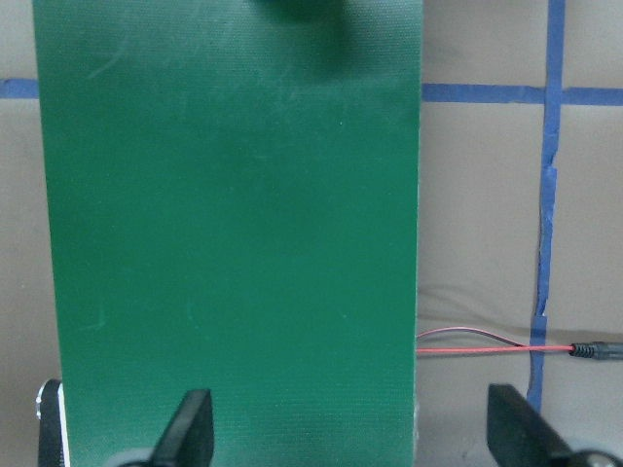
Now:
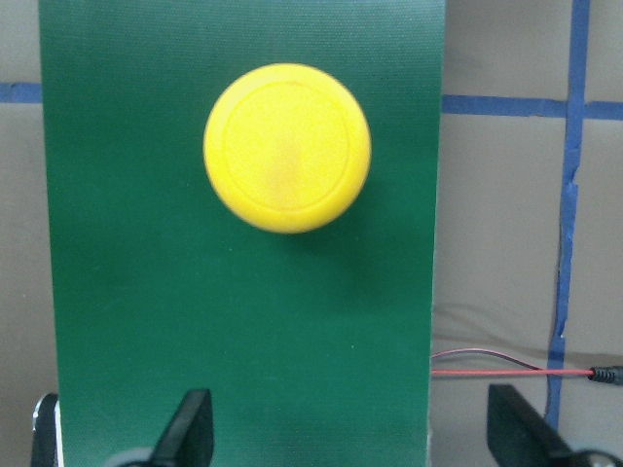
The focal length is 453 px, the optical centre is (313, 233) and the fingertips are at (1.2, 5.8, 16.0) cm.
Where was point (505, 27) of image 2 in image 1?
[484, 18]
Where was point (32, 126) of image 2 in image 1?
[26, 121]
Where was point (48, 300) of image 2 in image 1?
[48, 290]
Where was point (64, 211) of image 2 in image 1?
[62, 202]
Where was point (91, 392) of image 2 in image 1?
[94, 384]
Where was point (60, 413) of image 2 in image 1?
[64, 402]
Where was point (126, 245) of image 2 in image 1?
[122, 235]
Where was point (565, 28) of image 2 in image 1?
[542, 17]
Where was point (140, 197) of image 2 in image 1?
[135, 188]
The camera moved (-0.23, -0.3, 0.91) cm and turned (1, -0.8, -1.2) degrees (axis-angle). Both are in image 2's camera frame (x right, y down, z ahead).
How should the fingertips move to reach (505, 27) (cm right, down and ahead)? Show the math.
Same point in image 1: (484, 18)
Lens distortion: small
Without the rotation = (484, 18) rotated by (-1, 0.8, 1.2) degrees = (494, 30)
Parallax in x = 494 - 505 = -11 px
Pixels from centre = 494 - 313 = 181 px
Depth = (focal length * move right - pixels from centre * move ahead) / parallax = (453 * (-0.23) - 181 * 0.91) / (-11) = (-104.19 - 164.71) / (-11) = -268.9 / (-11) = 24.4 cm
Right of the camera = (x - centre x) * depth / focal length = (505 - 313) * 24.4 / 453 = 10.3 cm
Down from the camera = (y - centre y) * depth / focal length = (27 - 233) * 24.4 / 453 = -11.1 cm
Offset = (right, down, depth) - fingertips = (10.3, -11.1, 24.4) - (1.2, 5.8, 16.0) = (9.1, -16.9, 8.4) cm
Between the fingers? no
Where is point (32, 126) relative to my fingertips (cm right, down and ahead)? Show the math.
Same point in image 1: (26, 121)
Lens distortion: small
Without the rotation = (26, 121) rotated by (-1, 0.8, 1.2) degrees = (38, 124)
Parallax in x = 38 - 32 = 6 px, too small to triangulate
Depth by eye ~ 23.7 cm
Right of the camera = (x - centre x) * depth / focal length = (32 - 313) * 23.7 / 453 = -14.7 cm
Down from the camera = (y - centre y) * depth / focal length = (126 - 233) * 23.7 / 453 = -5.6 cm
Offset = (right, down, depth) - fingertips = (-14.7, -5.6, 23.7) - (1.2, 5.8, 16.0) = (-15.9, -11.4, 7.7) cm
Between the fingers? no
